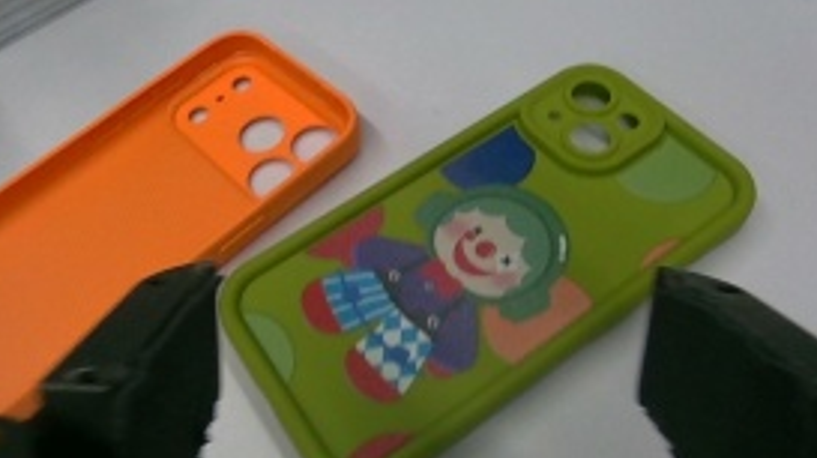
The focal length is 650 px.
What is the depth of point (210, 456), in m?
0.174
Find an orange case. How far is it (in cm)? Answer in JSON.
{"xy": [145, 202], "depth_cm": 22.0}
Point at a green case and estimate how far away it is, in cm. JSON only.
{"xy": [414, 306], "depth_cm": 17.8}
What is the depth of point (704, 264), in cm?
18.5
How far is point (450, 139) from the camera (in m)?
0.204
